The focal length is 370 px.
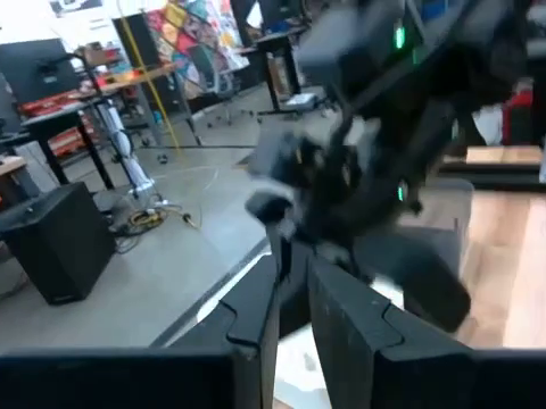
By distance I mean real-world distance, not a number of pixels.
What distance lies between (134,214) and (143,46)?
2.272 m

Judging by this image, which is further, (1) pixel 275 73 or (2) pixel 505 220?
(1) pixel 275 73

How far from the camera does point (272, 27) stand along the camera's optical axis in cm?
437.9

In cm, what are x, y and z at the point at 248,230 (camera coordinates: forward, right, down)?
(246.2, -16.5, 17.1)

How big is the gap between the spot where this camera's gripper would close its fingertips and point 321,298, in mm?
22

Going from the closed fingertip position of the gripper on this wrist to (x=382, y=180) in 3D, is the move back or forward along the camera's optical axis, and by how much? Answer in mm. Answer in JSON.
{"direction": "forward", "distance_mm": 127}

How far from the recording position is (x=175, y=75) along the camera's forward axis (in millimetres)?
4668

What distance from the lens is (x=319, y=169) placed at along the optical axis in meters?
0.213

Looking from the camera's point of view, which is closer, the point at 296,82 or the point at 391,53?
the point at 391,53

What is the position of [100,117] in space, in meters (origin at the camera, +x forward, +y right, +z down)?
(3.304, -1.574, -0.794)

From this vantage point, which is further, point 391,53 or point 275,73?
point 275,73

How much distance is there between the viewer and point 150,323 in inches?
73.67

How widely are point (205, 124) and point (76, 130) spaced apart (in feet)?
7.451

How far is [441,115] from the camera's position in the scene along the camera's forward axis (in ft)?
0.816

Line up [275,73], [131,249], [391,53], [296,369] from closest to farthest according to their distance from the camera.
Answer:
1. [391,53]
2. [296,369]
3. [131,249]
4. [275,73]

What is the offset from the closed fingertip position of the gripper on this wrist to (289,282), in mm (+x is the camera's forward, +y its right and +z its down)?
(130, 4, 30)

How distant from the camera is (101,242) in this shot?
8.265 feet

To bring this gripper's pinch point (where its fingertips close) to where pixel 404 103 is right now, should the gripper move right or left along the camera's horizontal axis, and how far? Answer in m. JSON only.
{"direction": "right", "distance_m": 0.074}

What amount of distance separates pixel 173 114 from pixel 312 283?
199.15 inches

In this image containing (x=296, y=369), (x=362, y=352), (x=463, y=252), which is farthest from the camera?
(x=463, y=252)

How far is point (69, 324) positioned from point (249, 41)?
160.23 inches

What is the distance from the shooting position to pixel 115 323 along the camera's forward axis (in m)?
1.938

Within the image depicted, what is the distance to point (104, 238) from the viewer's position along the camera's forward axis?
2568 millimetres

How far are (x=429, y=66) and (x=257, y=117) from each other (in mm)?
4903

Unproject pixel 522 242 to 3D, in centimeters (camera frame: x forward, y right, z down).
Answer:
(49.8, 33.3, 5.1)

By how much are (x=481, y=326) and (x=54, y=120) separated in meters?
3.237

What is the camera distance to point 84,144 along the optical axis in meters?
3.361
